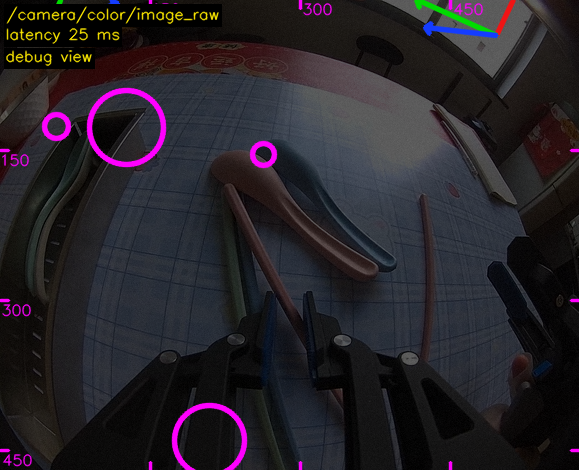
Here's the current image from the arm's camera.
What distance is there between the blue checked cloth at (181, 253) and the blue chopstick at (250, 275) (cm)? ~4.6cm.
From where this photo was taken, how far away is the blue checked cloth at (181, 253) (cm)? ~13.0cm.
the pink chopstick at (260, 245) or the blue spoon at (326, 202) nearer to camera The pink chopstick.
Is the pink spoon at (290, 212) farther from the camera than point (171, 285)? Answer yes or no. Yes.
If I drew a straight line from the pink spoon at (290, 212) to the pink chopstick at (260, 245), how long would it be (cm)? ~3.3cm.
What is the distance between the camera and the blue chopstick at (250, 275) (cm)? ~13.2cm.
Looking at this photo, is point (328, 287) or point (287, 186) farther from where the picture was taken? Point (287, 186).
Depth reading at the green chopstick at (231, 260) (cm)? ~13.1cm.
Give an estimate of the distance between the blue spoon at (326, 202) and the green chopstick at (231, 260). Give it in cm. ~7.7cm.
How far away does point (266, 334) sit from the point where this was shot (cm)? ~8.2cm.
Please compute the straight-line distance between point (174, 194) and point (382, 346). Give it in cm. ~18.2cm.
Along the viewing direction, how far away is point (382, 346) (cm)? ~13.0cm.
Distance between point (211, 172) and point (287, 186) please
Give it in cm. ~6.1cm.
